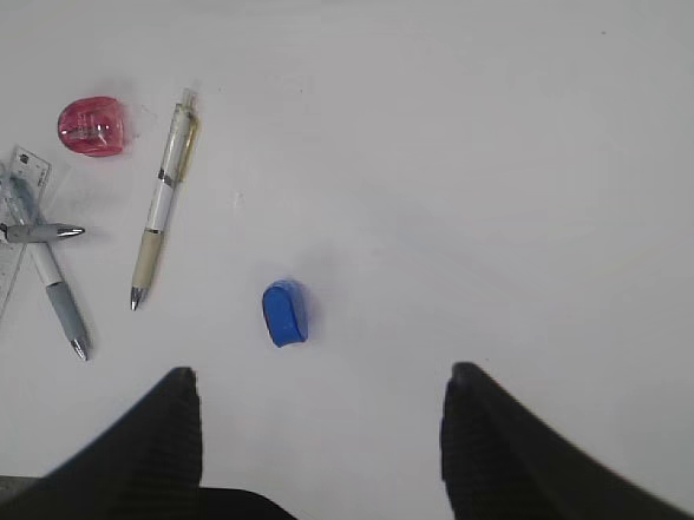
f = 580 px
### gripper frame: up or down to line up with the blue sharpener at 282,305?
down

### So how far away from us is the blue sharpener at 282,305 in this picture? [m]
0.339 metres

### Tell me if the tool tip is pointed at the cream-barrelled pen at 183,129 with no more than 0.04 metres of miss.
no

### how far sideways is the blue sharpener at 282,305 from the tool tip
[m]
left by 0.017 metres

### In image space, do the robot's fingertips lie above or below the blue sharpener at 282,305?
below

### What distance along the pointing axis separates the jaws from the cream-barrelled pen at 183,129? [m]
0.280 metres

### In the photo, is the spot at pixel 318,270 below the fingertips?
no

